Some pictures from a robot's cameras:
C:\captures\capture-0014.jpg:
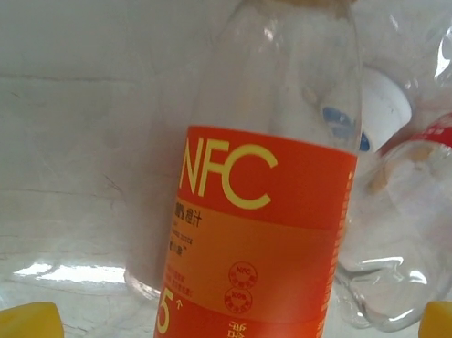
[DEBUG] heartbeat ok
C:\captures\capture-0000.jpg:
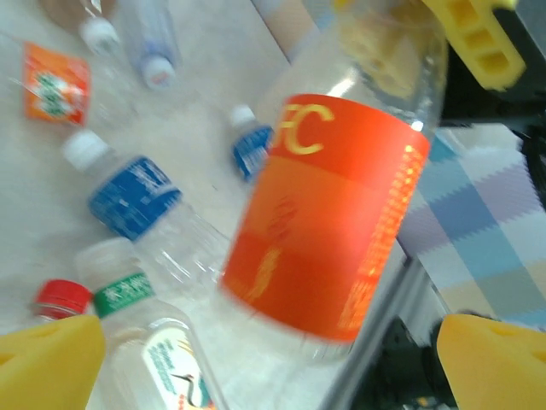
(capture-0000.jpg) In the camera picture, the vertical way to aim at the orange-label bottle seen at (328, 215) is up.
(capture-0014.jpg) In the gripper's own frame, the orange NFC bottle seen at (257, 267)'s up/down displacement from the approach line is 1.0 centimeters up.
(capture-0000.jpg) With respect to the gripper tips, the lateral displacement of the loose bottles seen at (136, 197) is 9.6 centimeters left.
